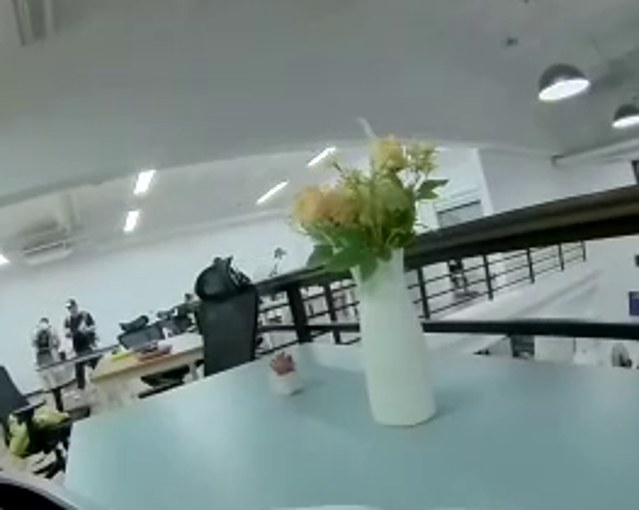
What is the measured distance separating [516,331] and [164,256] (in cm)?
518.8

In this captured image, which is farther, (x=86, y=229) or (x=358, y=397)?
(x=86, y=229)

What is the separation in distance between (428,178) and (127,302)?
5.243 meters

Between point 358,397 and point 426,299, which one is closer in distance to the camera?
point 358,397

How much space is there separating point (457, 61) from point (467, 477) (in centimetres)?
483.3

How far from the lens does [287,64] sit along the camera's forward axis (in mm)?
3292

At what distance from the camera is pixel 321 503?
12.95 inches

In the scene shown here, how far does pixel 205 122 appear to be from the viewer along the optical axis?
2937mm

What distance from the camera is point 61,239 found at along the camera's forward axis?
15.078 ft

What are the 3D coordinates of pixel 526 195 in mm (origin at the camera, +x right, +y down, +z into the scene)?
(2966, -943, 5434)

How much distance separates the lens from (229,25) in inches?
119.43

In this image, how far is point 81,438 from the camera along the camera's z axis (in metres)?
0.628

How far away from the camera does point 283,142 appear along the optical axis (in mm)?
3306

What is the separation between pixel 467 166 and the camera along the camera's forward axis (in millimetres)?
5520

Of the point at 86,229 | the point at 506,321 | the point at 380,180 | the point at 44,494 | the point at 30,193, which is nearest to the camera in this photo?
the point at 44,494

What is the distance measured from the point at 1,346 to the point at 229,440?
18.523ft

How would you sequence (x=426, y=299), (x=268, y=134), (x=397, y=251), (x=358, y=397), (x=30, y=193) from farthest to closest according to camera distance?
(x=426, y=299) → (x=268, y=134) → (x=30, y=193) → (x=358, y=397) → (x=397, y=251)

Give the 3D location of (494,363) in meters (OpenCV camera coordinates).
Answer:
(0.335, 0.184, 0.675)

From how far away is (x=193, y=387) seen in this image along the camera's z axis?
0.918 metres

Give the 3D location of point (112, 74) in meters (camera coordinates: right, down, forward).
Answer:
(-1.465, -1.495, 2.548)

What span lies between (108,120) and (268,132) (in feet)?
4.328

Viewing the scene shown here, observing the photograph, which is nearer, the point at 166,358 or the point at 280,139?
the point at 166,358

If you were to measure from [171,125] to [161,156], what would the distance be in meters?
0.268
